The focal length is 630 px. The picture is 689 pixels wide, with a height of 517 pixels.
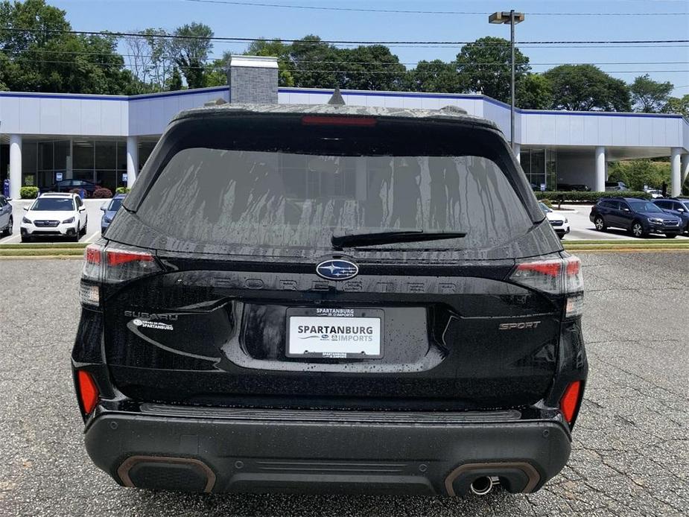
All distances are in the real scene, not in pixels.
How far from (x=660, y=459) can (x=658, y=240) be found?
822 inches

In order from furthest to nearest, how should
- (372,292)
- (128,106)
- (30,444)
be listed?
(128,106) → (30,444) → (372,292)

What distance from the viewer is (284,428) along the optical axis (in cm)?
237

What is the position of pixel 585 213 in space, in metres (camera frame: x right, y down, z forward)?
(15.22, -2.84, 39.72)

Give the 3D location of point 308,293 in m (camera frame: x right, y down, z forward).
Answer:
(-0.14, 0.13, 2.38)

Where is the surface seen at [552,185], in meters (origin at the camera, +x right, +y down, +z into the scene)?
(18.75, -6.55, 56.81)

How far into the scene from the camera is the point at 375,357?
2.45m

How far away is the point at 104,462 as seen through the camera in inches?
96.7

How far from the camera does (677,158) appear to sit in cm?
5122

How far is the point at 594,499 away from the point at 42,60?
268 feet

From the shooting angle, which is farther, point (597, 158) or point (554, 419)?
point (597, 158)

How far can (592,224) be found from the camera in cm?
3209

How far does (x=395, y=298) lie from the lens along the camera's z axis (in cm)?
241

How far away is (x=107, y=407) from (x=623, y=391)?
4439 mm

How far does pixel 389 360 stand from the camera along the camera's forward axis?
245 centimetres

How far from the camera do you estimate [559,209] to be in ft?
137

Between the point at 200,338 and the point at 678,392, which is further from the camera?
the point at 678,392

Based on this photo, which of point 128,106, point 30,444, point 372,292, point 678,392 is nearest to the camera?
point 372,292

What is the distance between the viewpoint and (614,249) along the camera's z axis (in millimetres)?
15609

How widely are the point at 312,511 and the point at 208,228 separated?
1599 millimetres

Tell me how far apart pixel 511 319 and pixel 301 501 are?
1572 mm

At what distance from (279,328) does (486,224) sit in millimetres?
911

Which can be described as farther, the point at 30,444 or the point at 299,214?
the point at 30,444
